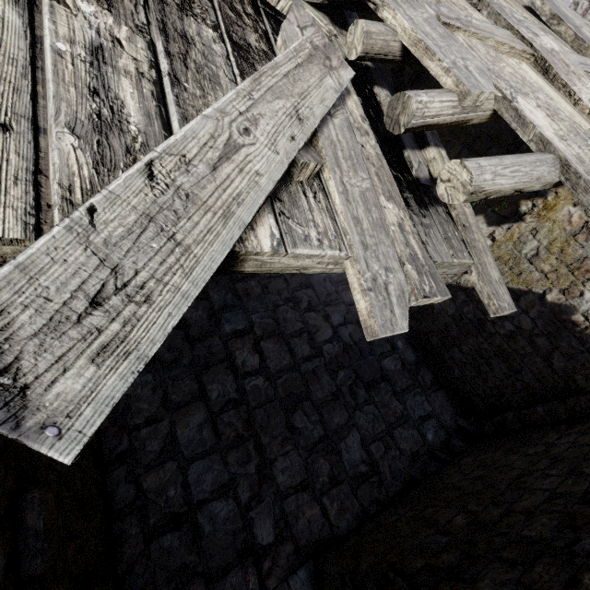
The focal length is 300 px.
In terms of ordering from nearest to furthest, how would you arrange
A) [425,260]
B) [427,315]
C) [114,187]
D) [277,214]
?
[114,187] < [277,214] < [425,260] < [427,315]

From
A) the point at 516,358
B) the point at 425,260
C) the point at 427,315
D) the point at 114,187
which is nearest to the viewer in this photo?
the point at 114,187

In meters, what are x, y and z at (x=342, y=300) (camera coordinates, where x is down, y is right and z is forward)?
(0.17, 1.59, 9.89)

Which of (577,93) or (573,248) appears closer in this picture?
(577,93)

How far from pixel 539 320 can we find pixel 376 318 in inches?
269

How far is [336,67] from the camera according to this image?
9.45ft

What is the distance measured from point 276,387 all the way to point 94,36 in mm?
7133

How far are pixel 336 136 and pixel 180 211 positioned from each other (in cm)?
189

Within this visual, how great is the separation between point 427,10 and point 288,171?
329cm

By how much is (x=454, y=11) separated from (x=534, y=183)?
2.87 meters

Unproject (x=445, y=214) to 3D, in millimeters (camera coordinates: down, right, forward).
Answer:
(-1044, 1951, 3818)

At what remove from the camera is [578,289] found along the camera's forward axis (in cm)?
609

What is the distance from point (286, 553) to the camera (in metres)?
5.84

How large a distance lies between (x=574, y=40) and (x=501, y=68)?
2.79m

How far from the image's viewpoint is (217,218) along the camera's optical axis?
1509 mm

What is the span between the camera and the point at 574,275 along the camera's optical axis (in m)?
6.08

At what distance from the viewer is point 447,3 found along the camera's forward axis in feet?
13.1

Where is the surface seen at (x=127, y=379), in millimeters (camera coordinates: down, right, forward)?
(305, -604, 1065)

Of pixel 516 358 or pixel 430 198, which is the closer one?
pixel 430 198

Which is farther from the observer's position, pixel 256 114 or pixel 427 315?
pixel 427 315

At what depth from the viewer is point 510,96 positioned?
3.05 meters

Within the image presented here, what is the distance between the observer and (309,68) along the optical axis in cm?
257

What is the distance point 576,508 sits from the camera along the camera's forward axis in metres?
3.65
